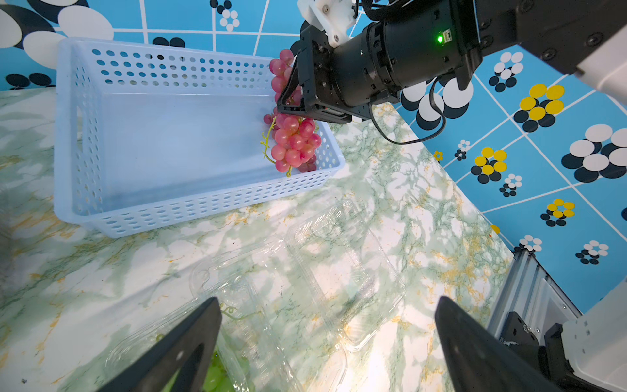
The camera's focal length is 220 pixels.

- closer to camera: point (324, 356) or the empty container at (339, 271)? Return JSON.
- {"estimate": "point (324, 356)"}
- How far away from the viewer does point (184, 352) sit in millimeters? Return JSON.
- {"estimate_mm": 77}
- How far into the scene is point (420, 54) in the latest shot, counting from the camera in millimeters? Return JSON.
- {"estimate_mm": 159}
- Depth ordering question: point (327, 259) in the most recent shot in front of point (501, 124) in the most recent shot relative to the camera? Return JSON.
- {"estimate": true}
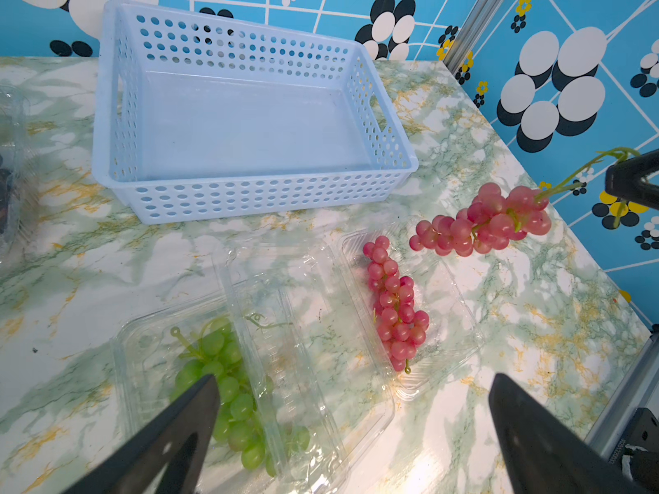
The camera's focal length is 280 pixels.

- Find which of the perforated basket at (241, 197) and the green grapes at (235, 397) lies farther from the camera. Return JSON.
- {"estimate": "perforated basket"}
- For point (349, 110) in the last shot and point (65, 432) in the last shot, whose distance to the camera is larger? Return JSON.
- {"estimate": "point (349, 110) in the last shot"}
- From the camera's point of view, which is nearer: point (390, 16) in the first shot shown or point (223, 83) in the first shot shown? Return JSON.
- {"estimate": "point (390, 16) in the first shot shown"}
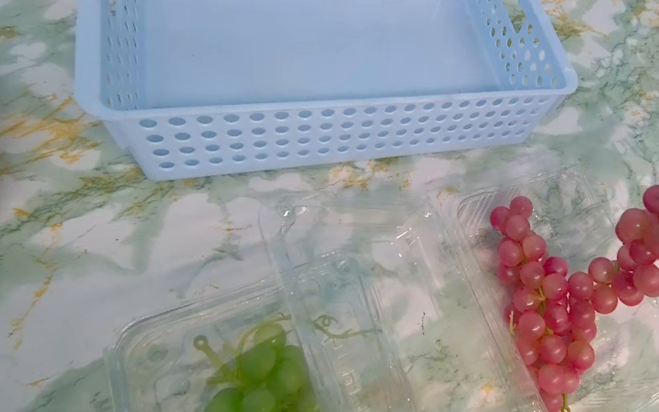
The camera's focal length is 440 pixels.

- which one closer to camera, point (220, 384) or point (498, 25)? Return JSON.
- {"estimate": "point (220, 384)"}
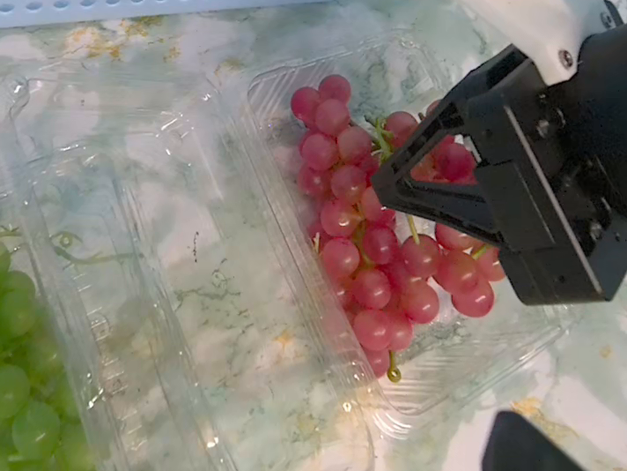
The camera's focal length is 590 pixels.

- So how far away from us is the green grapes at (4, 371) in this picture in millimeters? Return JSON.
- {"estimate_mm": 228}
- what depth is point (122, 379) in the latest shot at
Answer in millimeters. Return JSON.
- {"estimate_mm": 282}
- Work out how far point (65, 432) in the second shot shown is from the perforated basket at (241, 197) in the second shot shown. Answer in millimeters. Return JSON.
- {"estimate_mm": 230}
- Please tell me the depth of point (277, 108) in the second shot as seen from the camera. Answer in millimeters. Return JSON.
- {"estimate_mm": 442}
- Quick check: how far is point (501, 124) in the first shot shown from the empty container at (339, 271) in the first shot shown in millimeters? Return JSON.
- {"estimate_mm": 551}
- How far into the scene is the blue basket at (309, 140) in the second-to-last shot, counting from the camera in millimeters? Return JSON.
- {"estimate_mm": 338}
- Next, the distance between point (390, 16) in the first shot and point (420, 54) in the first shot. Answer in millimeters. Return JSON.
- {"estimate_mm": 41}
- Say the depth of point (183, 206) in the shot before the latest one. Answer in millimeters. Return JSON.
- {"estimate_mm": 352}
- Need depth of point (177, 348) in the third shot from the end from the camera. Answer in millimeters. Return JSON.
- {"estimate_mm": 281}
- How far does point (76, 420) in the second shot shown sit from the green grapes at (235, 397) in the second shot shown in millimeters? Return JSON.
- {"estimate_mm": 122}
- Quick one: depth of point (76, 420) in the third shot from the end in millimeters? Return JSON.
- {"estimate_mm": 245}
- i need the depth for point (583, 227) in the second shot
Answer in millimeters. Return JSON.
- {"estimate_mm": 567}
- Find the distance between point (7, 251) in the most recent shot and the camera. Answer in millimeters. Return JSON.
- {"estimate_mm": 249}
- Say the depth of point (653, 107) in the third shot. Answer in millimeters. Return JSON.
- {"estimate_mm": 440}
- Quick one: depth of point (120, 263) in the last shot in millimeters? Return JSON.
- {"estimate_mm": 294}
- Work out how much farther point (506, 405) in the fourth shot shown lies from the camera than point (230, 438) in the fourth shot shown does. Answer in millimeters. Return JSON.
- {"estimate_mm": 77}
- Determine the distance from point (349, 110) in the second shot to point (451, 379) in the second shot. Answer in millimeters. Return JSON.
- {"estimate_mm": 424}
